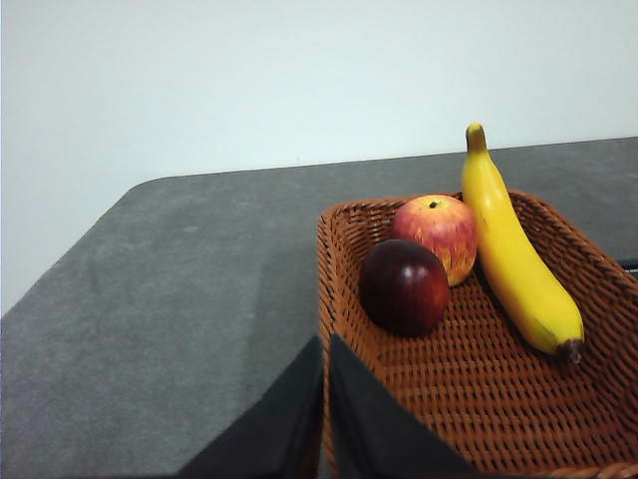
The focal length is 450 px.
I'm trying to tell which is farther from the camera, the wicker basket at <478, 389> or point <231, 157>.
Point <231, 157>.
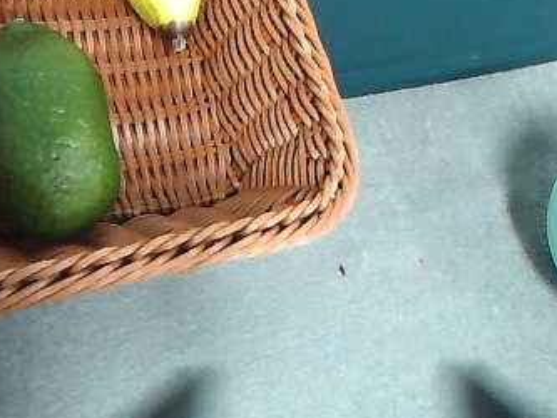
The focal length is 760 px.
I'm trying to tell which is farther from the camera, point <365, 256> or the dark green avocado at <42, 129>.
Point <365, 256>.
